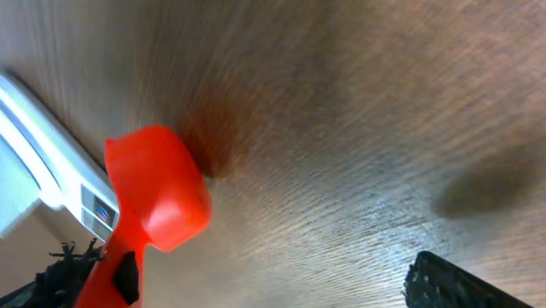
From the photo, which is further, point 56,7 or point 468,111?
point 56,7

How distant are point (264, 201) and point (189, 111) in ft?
0.188

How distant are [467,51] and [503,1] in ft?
0.036

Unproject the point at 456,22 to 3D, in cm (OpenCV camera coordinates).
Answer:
(4.1, -3.0, 6.9)

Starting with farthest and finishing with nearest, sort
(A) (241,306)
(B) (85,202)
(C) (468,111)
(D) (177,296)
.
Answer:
(D) (177,296)
(B) (85,202)
(A) (241,306)
(C) (468,111)

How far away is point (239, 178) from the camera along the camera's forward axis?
153 millimetres

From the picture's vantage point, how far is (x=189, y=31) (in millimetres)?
117

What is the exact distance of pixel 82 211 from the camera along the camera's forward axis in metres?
0.321

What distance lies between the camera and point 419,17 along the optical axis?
72 millimetres

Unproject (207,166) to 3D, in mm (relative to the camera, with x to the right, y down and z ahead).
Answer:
(-36, 7, 165)

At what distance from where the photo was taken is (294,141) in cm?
11.7

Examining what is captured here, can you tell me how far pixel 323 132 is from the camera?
107 millimetres

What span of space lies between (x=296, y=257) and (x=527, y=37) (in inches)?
5.30

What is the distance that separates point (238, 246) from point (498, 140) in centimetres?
15.8

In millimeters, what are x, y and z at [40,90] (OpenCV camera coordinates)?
(-202, -55, 258)

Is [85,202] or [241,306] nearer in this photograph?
[241,306]

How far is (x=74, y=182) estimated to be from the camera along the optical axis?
26.8 centimetres

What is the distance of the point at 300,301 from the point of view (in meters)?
0.190

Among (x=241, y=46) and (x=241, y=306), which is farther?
(x=241, y=306)

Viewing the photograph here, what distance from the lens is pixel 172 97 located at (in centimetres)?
14.8

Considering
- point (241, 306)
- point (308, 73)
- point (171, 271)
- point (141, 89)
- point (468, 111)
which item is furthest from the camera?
point (171, 271)

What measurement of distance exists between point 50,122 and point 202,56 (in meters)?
0.215
